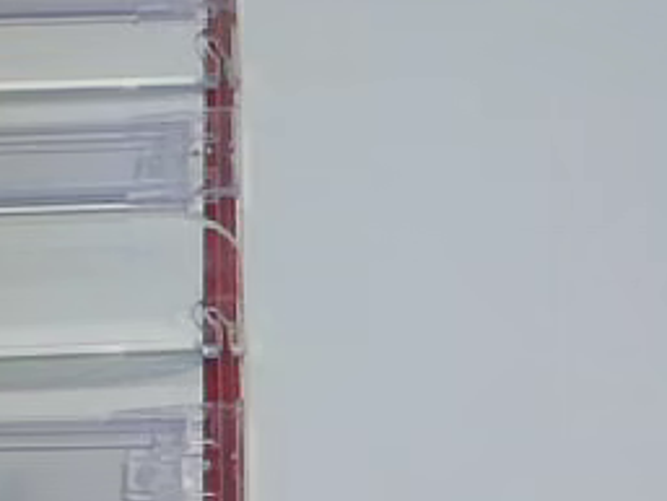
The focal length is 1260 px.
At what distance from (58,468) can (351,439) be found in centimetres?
8.0

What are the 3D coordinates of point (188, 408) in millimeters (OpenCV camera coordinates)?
(-40, 44, 347)

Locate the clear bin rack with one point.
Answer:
(151,463)

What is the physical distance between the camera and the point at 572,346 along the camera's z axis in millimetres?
367

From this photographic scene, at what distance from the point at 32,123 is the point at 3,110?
13 millimetres

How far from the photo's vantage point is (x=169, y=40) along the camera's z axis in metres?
0.45

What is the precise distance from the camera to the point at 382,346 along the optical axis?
365mm

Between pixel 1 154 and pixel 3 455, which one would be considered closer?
pixel 3 455

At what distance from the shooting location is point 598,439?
345mm

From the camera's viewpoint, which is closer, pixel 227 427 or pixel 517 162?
pixel 227 427

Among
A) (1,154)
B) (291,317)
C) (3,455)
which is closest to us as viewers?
(3,455)

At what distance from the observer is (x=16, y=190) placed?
0.40 metres

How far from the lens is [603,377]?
36.0 centimetres

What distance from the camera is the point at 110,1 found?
46.7 cm

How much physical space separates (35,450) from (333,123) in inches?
6.09

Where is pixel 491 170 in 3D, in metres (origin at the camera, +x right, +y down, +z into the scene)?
(0.050, -0.025, 0.413)

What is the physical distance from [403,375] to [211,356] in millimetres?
55

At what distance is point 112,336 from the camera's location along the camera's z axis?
1.191ft
